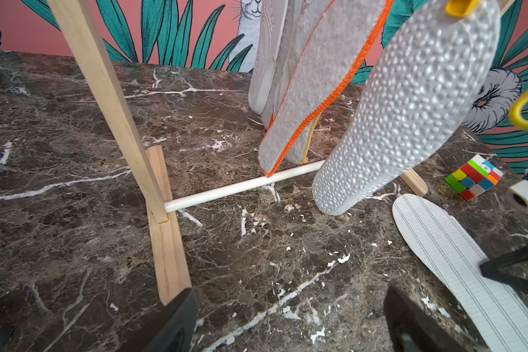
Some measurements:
[request] Is the gripper located left or right of the dimpled insole at pixel x=407, y=105 in the camera view?
[reply] Left
[request] Which vertical image direction should the gripper follow to line up with the dimpled insole at pixel x=407, y=105?
[reply] Up
[request] If the gripper were moved to the right, would it end up farther from the felt insole at pixel x=318, y=80? Reply YES or NO.
[reply] NO
[request] Can you tell me whether the gripper should move up or down in the image to get away from the felt insole at pixel x=318, y=80?
[reply] Down
